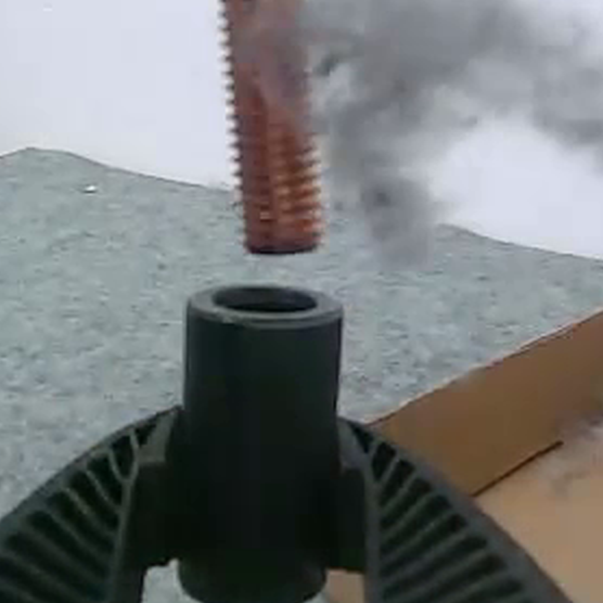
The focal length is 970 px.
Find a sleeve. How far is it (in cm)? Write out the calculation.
Position in the image: (263, 411)
Endpoints: (174, 447), (339, 450)
Apparent size = √((339 - 174)² + (450 - 447)²) = 165 px
Actual size ≈ 2.0 cm
Depth = focal length × actual size / apparent size = 970 × 2.0 / 165 = 11.8 cm
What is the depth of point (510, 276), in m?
0.49
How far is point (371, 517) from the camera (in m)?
0.10
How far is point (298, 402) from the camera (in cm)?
11.3
